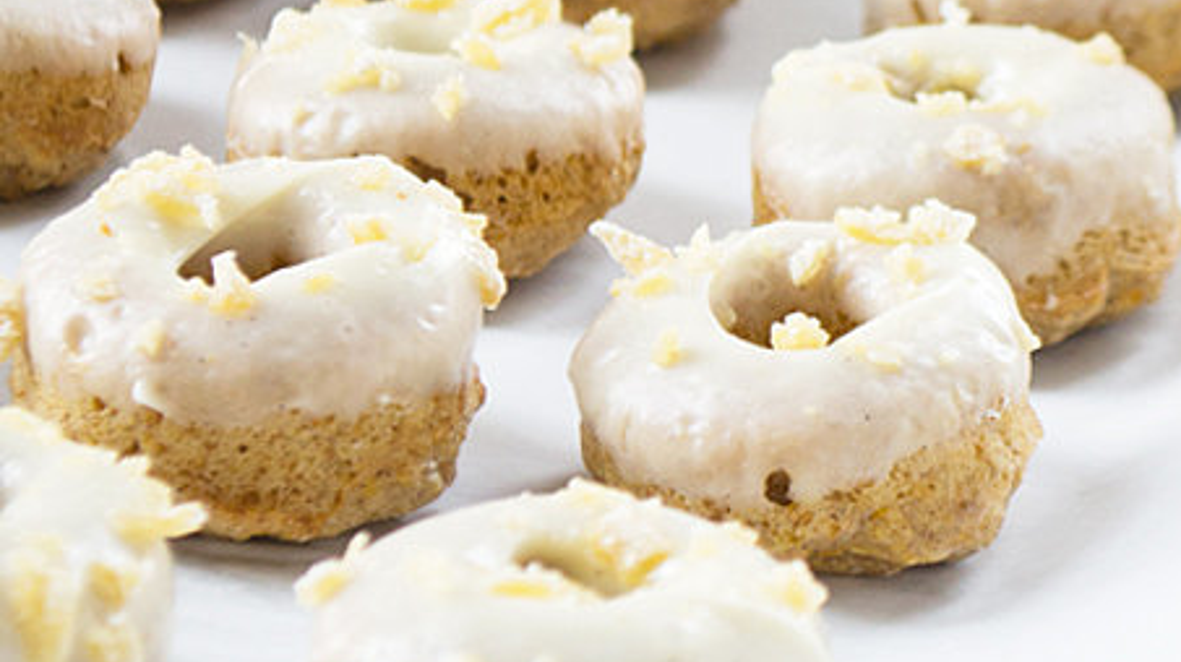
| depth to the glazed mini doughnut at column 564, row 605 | 61.2 centimetres. |
